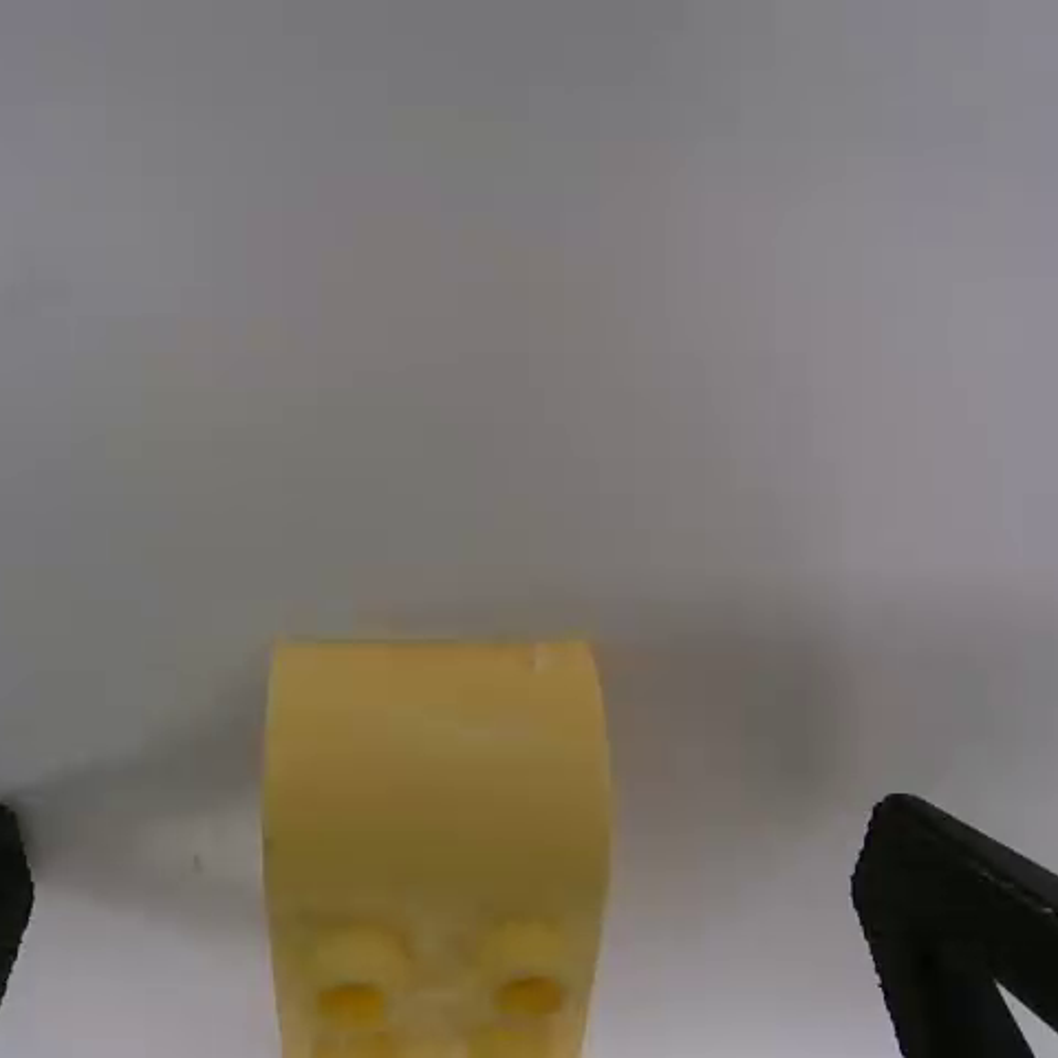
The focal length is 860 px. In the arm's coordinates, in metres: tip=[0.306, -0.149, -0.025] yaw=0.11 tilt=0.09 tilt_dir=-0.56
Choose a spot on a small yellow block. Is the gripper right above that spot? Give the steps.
Small yellow block: at (435, 763)
Where the gripper would land: (446, 849)
Gap right in the image ≈ -0.002 m
Gap up in the image ≈ 0.019 m
Image right, in the arm's axes = (cos(yaw), sin(yaw)) = (cos(0.11), sin(0.11)) = (0.994, 0.110)
Image up, in the arm's axes = (-sin(yaw), cos(yaw)) = (-0.110, 0.994)
Move = gap right × image right + gap up × image up = -0.002 × (0.994, 0.110) + 0.019 × (-0.110, 0.994) = (-0.004, 0.019) m
Target = tip + move = (0.306, -0.149) + (-0.004, 0.019) = (0.302, -0.130) m
Length of the move = √((-0.004)² + 0.019²) = 0.019 m
Lined up (within 0.02 m)? 0.019 < 0.02, so yes
